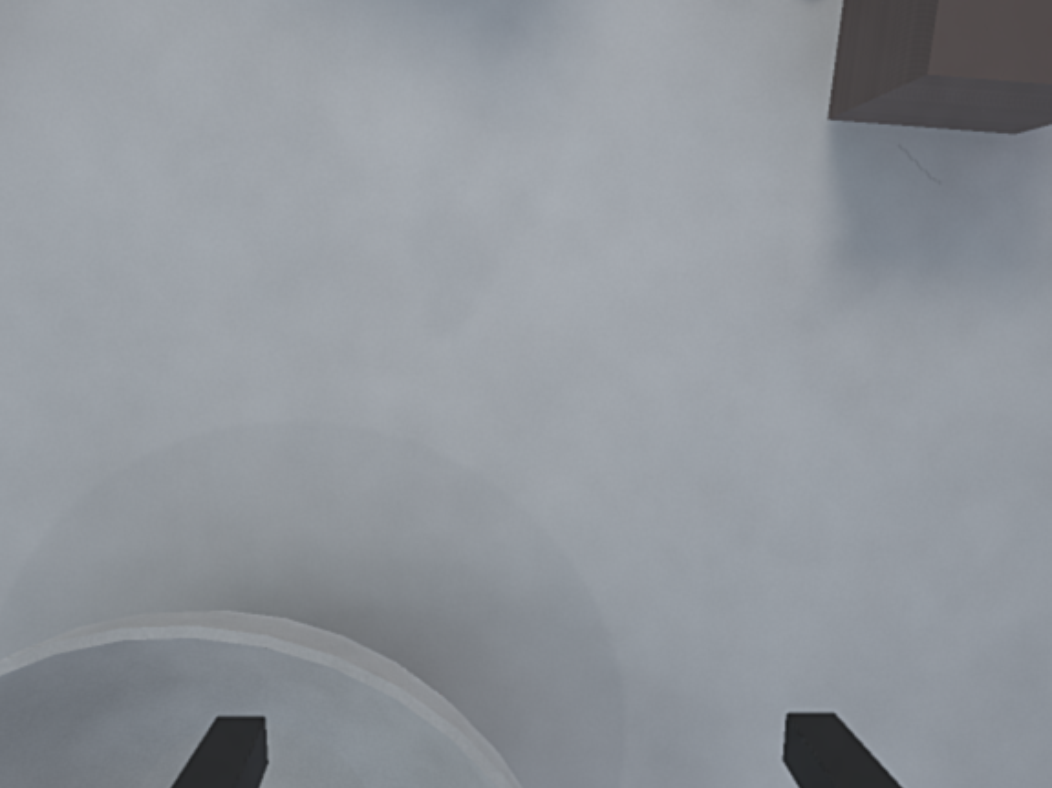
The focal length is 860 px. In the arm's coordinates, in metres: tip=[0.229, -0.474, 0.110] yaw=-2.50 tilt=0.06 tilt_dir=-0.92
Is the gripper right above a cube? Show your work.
Cube: pixel (944, 53)
Spot straight below the gripper: (499, 539)
Gap right in the picture: about 0.099 m
Gap up in the picture: about 0.131 m
Picture right, in the arm's axes = (cos(yaw), sin(yaw)) = (cos(-2.50), sin(-2.50)) = (-0.801, -0.598)
Picture up, in the arm's axes = (-sin(yaw), cos(yaw)) = (0.598, -0.801)
Move = gap right * picture right + gap up * picture up = 0.099 * (-0.801, -0.598) + 0.131 * (0.598, -0.801) = (-0.001, -0.164) m
Goal = tip + move = (0.229, -0.474) + (-0.001, -0.164) = (0.228, -0.638) m
Distance to move = sqrt((-0.001)^2 + (-0.164)^2) = 0.164 m
Lined up (within 0.02 m)? 0.164 >= 0.02, so no
